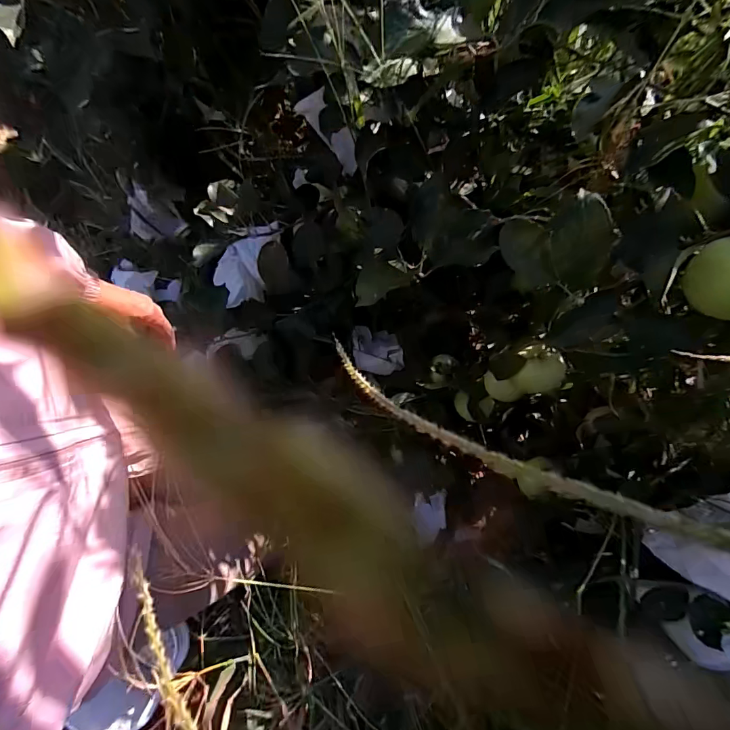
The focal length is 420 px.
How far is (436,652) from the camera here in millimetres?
501

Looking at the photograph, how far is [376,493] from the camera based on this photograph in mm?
940

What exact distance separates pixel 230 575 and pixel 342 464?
38.8 centimetres

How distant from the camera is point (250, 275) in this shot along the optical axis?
3.073ft

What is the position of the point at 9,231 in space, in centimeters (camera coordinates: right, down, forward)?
(-32.6, -12.3, 38.4)

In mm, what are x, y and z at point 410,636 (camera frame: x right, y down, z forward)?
(58, 343, 528)

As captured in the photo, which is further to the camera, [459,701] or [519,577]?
[519,577]

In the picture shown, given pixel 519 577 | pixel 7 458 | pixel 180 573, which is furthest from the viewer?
pixel 519 577

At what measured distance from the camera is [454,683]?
462 millimetres

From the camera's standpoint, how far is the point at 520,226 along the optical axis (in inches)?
14.92

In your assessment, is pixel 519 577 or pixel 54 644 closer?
pixel 54 644

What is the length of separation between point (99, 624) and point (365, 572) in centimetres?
46.9

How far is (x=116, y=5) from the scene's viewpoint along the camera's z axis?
633mm

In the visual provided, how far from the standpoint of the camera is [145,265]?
1.063 metres

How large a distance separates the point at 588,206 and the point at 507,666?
1.558 feet

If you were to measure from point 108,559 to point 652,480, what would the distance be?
524 millimetres

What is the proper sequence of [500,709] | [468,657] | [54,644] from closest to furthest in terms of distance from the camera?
[54,644], [500,709], [468,657]

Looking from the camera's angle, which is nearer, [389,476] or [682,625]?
[682,625]

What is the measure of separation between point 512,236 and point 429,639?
0.480 metres

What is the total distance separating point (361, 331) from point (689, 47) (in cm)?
58.0

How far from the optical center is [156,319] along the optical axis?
51.6cm

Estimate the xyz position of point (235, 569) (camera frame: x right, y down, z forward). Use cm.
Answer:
(-19.0, 30.2, 61.7)

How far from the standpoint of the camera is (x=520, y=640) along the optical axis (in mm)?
483
